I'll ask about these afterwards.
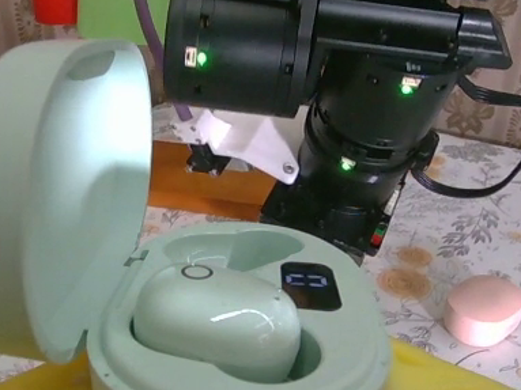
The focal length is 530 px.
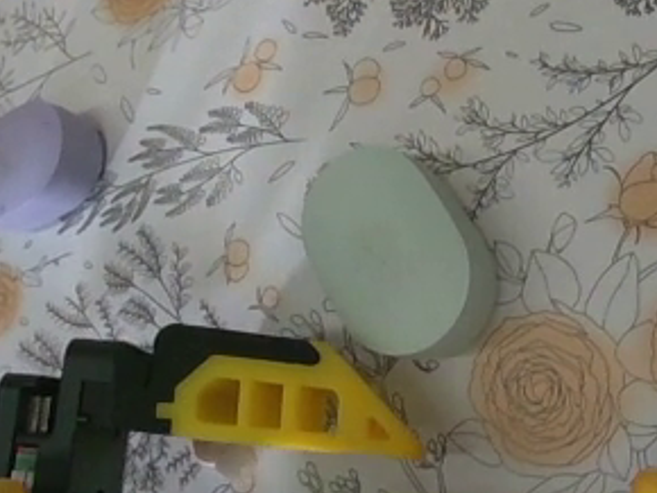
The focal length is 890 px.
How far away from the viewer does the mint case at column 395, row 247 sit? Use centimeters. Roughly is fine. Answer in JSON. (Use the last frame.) {"answer_cm": 22}
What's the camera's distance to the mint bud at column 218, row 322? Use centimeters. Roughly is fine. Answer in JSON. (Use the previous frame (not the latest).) {"answer_cm": 6}
